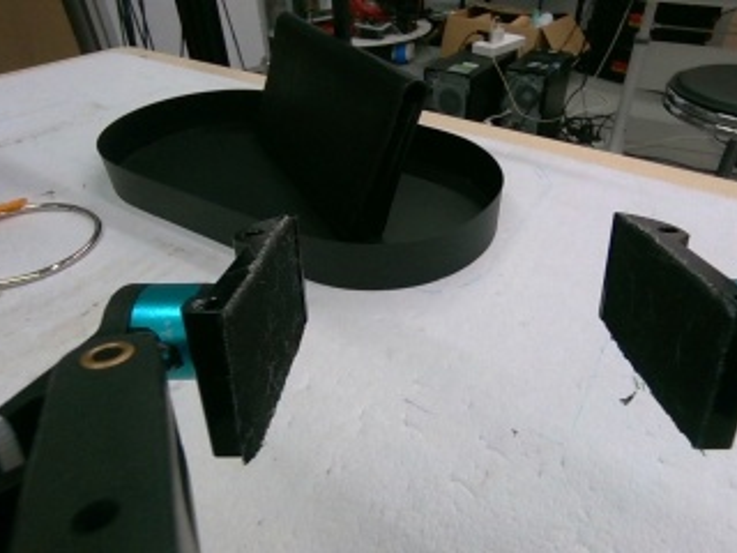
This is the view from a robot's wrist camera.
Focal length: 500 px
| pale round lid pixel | Can't see any pale round lid. |
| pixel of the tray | (468, 247) |
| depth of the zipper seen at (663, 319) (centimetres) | Not in view. |
